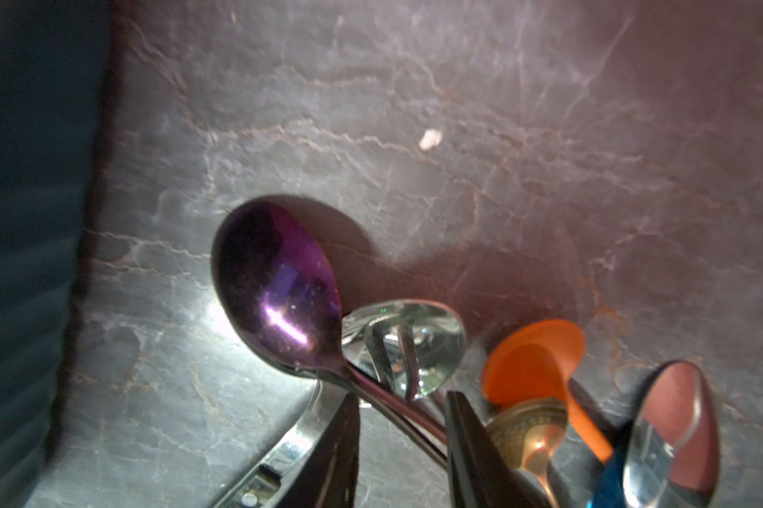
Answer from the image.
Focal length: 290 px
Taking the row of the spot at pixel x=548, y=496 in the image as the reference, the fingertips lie above it.
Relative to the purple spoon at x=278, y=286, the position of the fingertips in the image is lower.
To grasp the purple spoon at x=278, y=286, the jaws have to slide left.
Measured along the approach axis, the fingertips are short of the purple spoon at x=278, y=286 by 1.4 centimeters.
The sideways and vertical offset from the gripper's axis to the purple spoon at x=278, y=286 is 4.0 centimeters left and 3.7 centimeters up.
